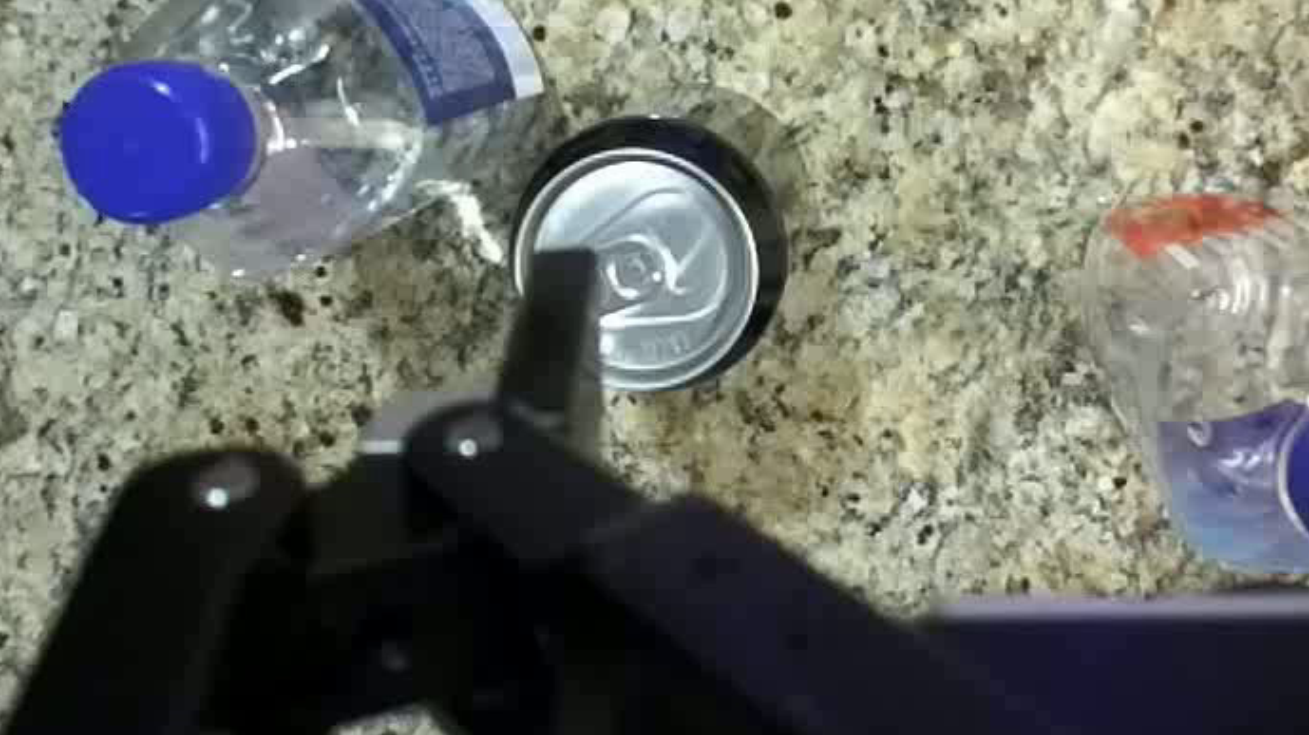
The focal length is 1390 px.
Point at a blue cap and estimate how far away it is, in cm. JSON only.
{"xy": [154, 122], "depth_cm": 25.0}
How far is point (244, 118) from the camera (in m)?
0.258
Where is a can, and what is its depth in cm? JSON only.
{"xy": [662, 194], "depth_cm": 30.6}
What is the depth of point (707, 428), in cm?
43.6
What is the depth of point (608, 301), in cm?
30.9
